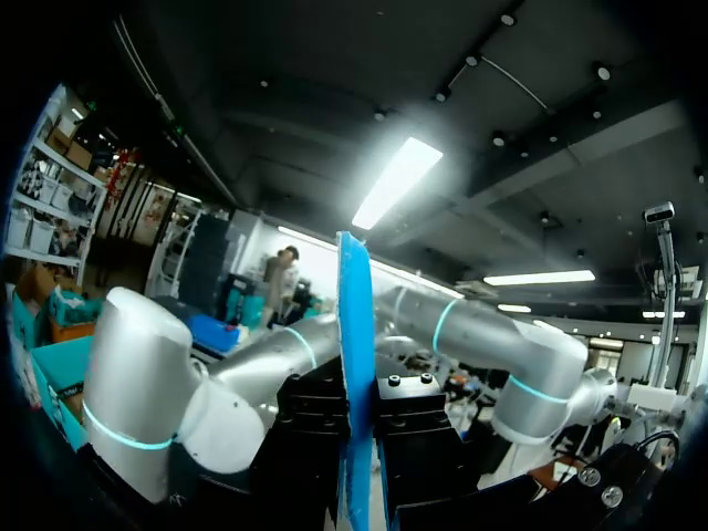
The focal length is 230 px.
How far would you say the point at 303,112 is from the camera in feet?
7.644

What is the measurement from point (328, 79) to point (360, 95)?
0.390m

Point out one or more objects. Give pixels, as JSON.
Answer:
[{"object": "insole", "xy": [356, 366]}]

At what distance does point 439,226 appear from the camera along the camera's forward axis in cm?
364.6

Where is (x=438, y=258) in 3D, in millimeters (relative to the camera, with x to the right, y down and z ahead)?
(1772, -320, 5130)

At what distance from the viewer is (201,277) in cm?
144.1

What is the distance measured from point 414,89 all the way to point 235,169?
3395 mm

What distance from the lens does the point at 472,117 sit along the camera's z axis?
163.6cm

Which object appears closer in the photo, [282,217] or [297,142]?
[297,142]

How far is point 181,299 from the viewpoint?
54.15 inches

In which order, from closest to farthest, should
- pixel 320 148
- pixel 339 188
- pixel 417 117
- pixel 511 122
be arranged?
pixel 511 122 → pixel 417 117 → pixel 320 148 → pixel 339 188

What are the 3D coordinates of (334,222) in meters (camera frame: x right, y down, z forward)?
(-0.586, -1.111, 5.168)

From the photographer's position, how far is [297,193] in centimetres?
434.4

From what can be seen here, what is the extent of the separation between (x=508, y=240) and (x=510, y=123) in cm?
213.4

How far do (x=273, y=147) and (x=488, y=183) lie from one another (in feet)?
10.055

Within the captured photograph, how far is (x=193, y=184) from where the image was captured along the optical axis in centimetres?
374.8

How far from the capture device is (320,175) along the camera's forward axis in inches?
137.91

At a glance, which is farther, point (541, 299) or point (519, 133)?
point (541, 299)
